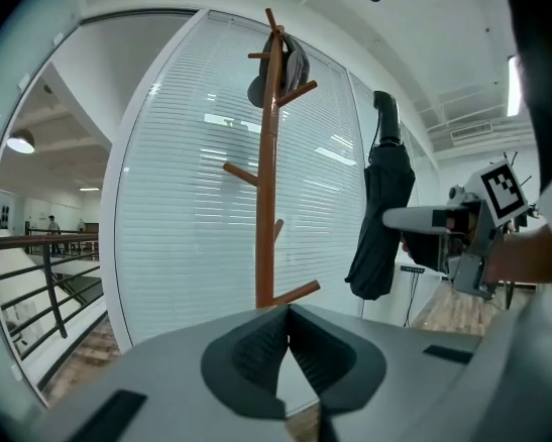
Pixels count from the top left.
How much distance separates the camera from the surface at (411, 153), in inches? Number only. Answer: 46.8
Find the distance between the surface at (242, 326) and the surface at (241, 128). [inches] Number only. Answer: 22.8
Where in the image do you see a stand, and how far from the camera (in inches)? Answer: (267, 182), 9.8 in
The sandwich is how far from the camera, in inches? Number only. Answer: Can't see any sandwich.
